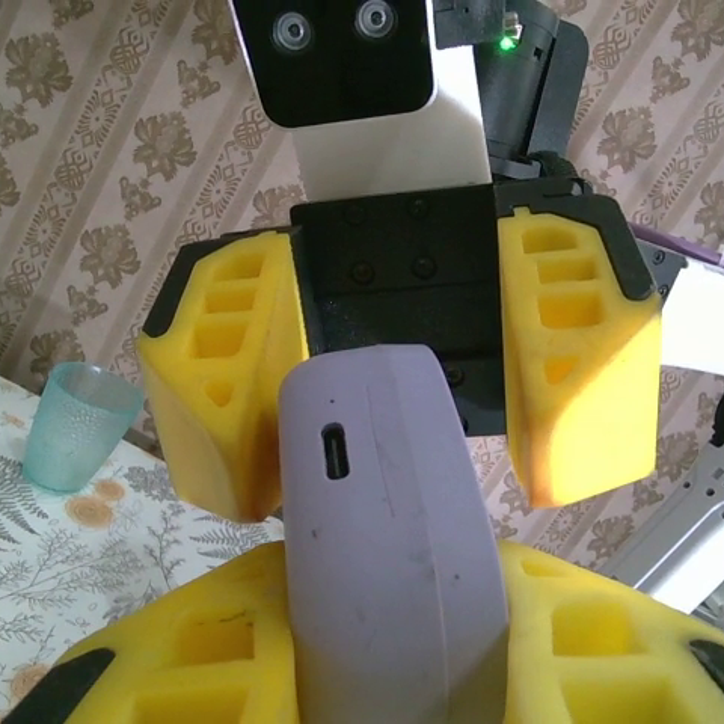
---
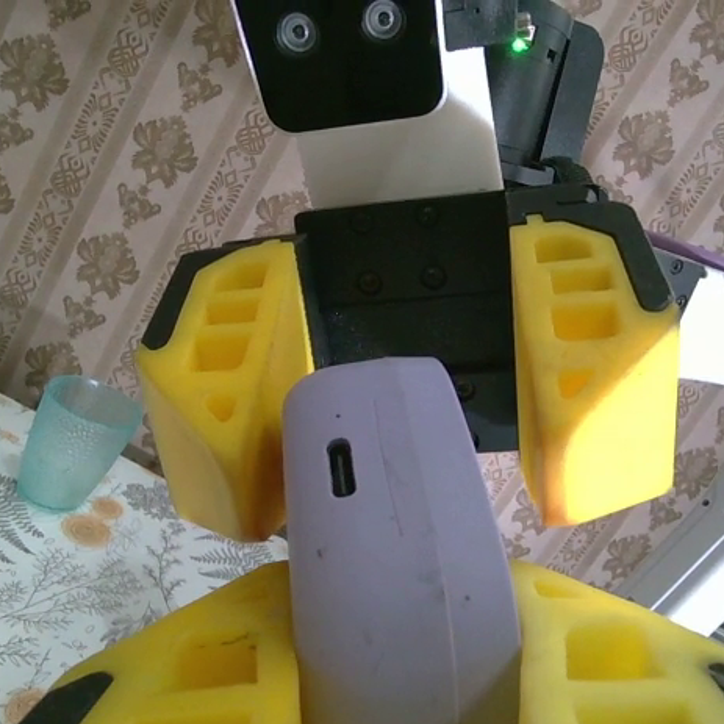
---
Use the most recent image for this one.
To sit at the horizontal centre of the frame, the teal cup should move right.
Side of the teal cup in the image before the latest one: left.
